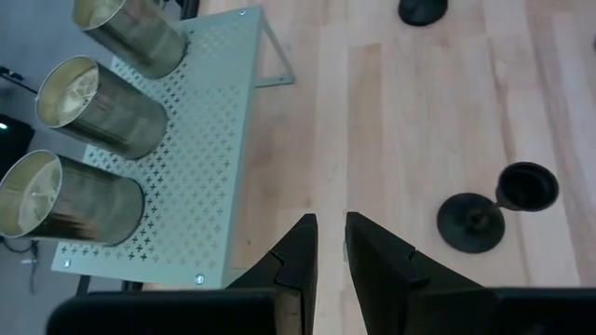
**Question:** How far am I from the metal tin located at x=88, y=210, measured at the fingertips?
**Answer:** roughly 246 millimetres

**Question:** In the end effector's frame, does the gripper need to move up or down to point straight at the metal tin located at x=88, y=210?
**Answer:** down

